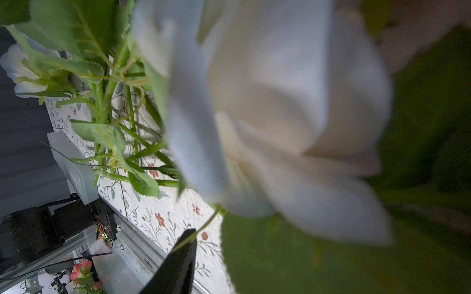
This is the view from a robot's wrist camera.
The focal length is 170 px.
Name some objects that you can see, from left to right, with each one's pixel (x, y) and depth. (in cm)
- translucent plastic container: [81, 177], 32.0 cm
- pink artificial flower: [86, 265], 66.5 cm

